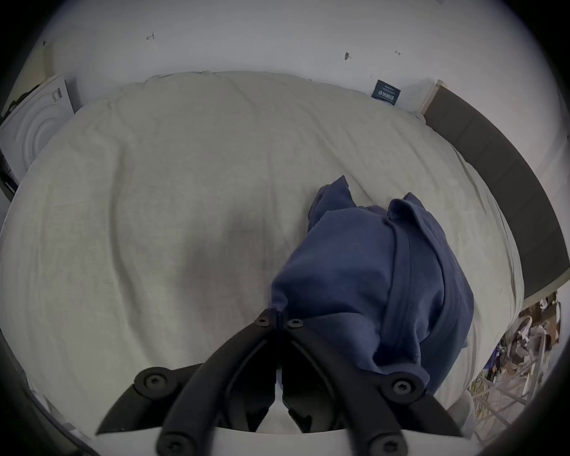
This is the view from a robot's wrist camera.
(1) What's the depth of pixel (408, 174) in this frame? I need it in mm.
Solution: 296 mm from the camera.
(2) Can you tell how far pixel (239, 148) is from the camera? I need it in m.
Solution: Approximately 0.232 m.
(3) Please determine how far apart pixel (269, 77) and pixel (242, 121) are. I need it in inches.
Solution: About 18.6 in, straight-line.
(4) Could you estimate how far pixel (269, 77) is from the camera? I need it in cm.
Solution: Estimated at 53.0 cm.
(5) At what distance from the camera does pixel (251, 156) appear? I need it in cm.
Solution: 22.7 cm or so.
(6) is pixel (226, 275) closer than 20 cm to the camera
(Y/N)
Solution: Y
